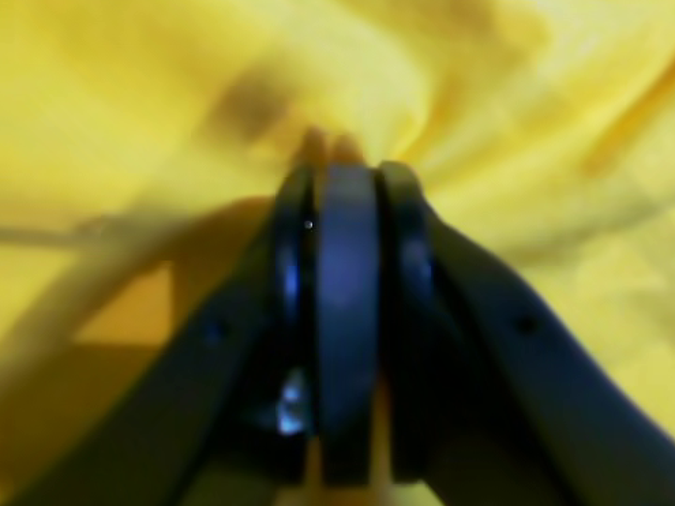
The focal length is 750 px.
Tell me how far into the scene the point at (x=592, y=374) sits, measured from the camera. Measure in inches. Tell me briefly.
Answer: Seen from the camera, the point at (x=592, y=374) lies at a depth of 2.9in.
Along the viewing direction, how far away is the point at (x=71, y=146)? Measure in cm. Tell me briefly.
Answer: The camera is separated from the point at (x=71, y=146) by 12.4cm.
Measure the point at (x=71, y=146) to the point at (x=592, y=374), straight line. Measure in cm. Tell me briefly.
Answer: Going straight from the point at (x=71, y=146) to the point at (x=592, y=374) covers 9.1cm.
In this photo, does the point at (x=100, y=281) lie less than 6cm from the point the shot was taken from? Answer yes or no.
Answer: No.
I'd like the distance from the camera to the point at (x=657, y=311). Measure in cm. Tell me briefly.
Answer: From the viewpoint of this photo, the point at (x=657, y=311) is 15.3cm away.
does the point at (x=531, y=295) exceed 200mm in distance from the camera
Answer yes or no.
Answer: No.
